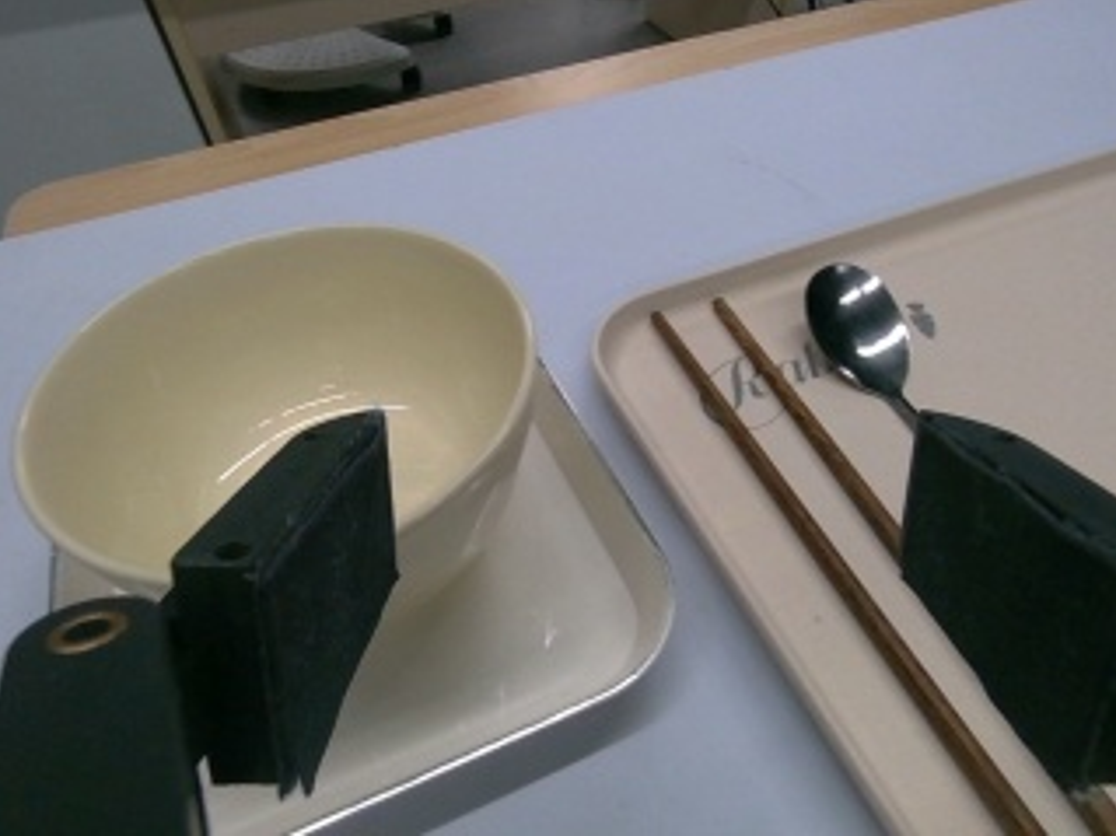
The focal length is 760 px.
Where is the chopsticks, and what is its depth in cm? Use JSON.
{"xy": [799, 508], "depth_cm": 22.1}
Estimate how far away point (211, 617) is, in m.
0.067
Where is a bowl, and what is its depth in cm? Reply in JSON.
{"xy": [264, 369], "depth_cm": 23.2}
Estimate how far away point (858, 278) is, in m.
0.264
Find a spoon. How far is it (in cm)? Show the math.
Position in the image: (858, 337)
Endpoints: (811, 279), (908, 376)
Apparent span = sqrt((908 - 811)^2 + (376 - 279)^2) = 137 px
Actual span: about 4.6 cm
Depth = focal length * actual span / apparent span = 760 * 4.6 / 137 = 25.5 cm
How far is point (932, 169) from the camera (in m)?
0.358
